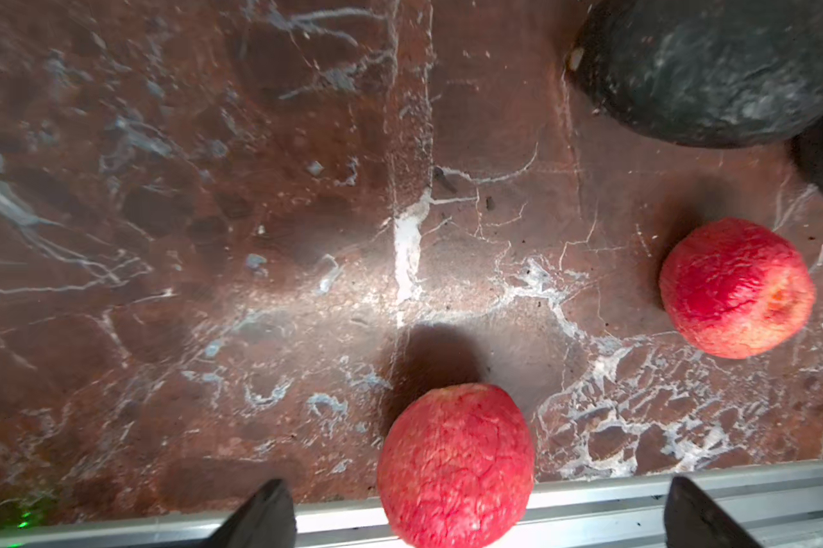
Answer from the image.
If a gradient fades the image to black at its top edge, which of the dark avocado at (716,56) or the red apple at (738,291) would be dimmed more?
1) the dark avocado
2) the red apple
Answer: 1) the dark avocado
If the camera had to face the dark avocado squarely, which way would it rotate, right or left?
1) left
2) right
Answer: 2) right
